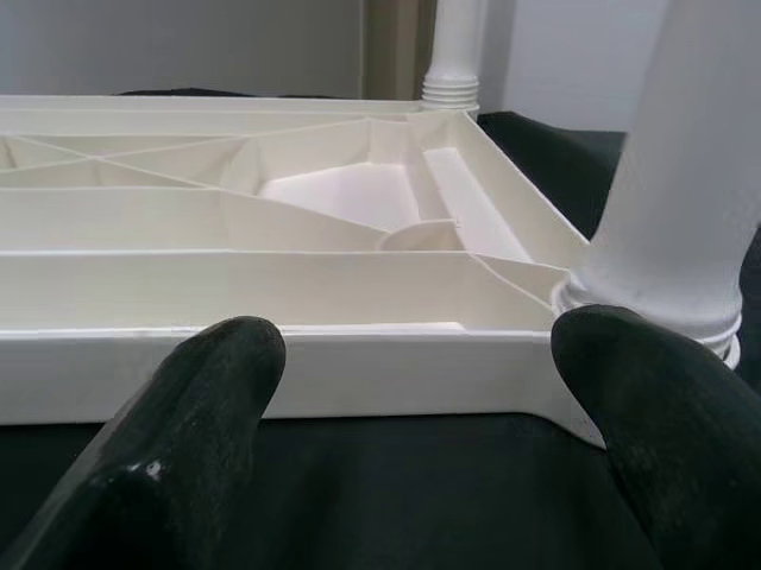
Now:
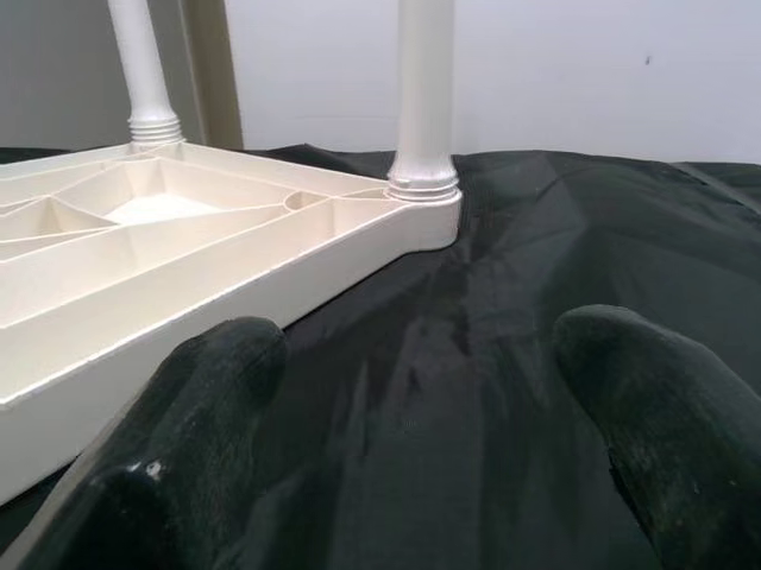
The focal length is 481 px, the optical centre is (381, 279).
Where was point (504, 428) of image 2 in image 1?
out of view
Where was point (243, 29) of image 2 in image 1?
out of view
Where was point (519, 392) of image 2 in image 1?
out of view
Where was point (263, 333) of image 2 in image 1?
on the gripper
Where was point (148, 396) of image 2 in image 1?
on the gripper
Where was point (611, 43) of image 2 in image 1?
out of view
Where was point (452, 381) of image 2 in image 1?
out of view
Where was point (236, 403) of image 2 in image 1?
on the gripper
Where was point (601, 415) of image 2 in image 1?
on the gripper
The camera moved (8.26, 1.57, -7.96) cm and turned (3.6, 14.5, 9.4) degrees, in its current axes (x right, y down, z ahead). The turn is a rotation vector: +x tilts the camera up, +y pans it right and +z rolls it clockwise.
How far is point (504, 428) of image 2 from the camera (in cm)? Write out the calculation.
In image 1: out of view, so can't triangulate
Depth by eye ≈ 17.5 cm
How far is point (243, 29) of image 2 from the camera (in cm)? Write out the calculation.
In image 1: out of view, so can't triangulate
Depth by eye ≈ 58.6 cm
